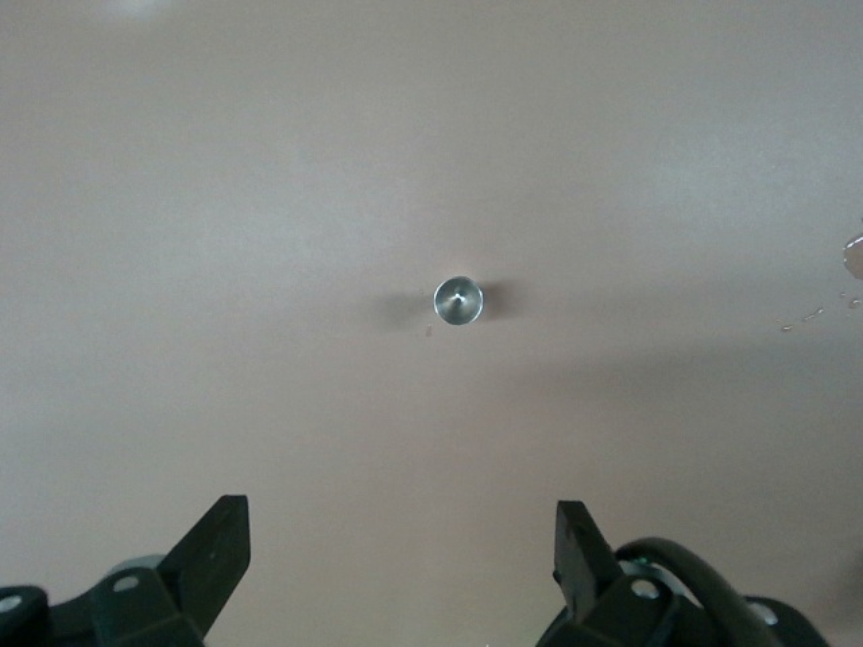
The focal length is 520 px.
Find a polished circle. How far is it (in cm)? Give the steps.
Pixel: (459, 301)
Edge pixels: (433, 301), (483, 301)
Size in the image = 483 − 433 = 50 px
Physical size ≈ 5.1 cm
Distance from the camera = focal length × physical size / size in the image = 520 × 5.1 / 50 = 53.0 cm
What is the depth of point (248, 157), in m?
0.619
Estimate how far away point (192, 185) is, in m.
0.628
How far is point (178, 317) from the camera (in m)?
0.651
